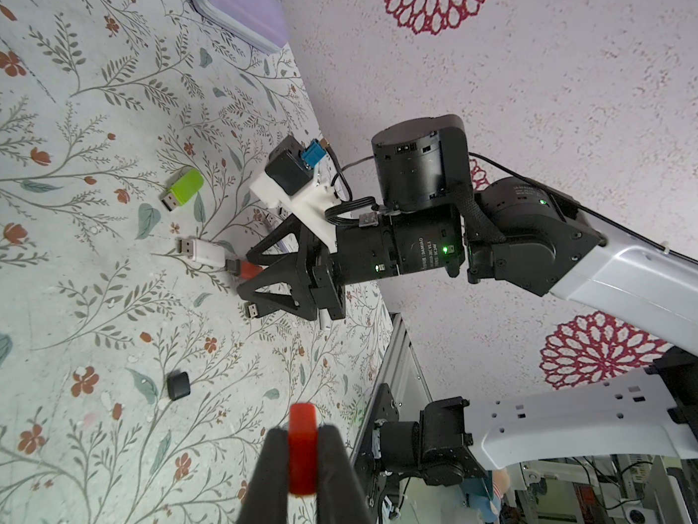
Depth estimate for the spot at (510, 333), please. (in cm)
75.9 centimeters
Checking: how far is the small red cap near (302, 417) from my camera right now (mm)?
90 millimeters
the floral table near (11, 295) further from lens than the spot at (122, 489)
No
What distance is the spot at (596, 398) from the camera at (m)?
0.408 meters
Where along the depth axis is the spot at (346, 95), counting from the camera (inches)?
26.6 inches
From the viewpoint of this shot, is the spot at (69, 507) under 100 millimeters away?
No
